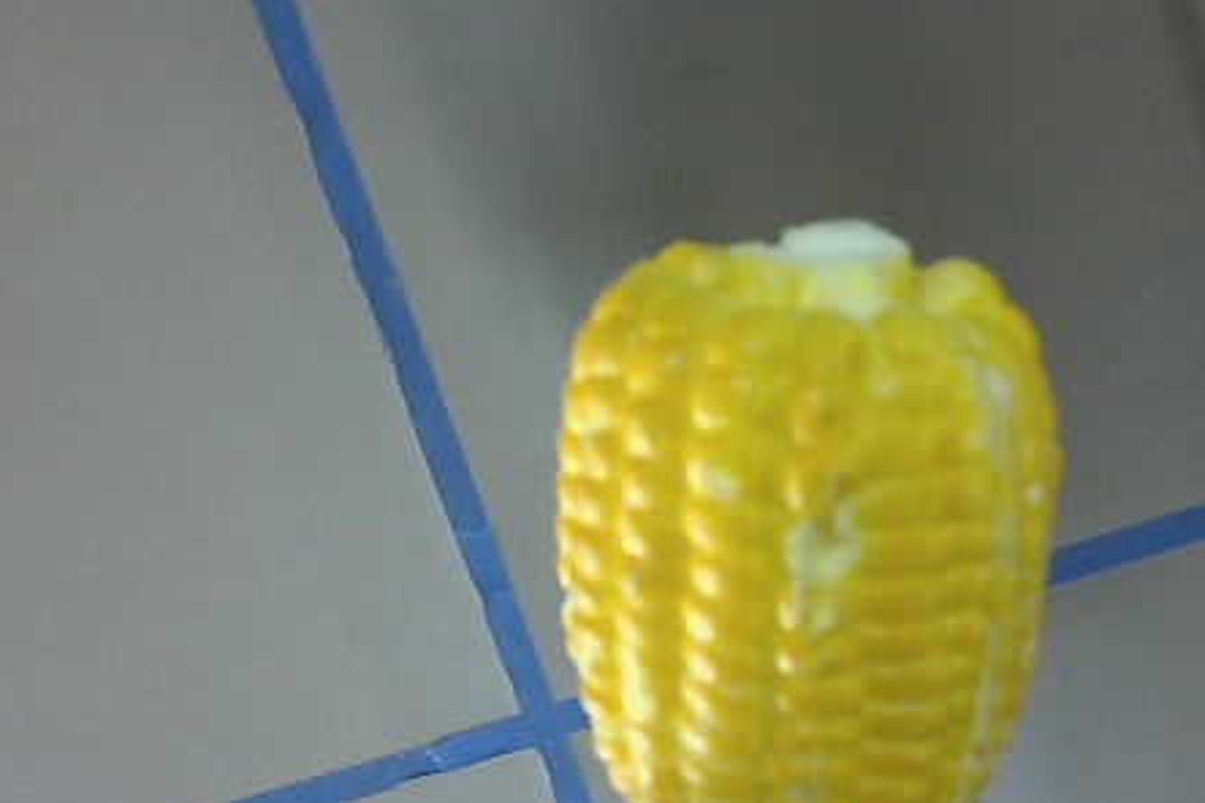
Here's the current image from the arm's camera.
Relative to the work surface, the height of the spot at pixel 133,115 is 0.000 m.
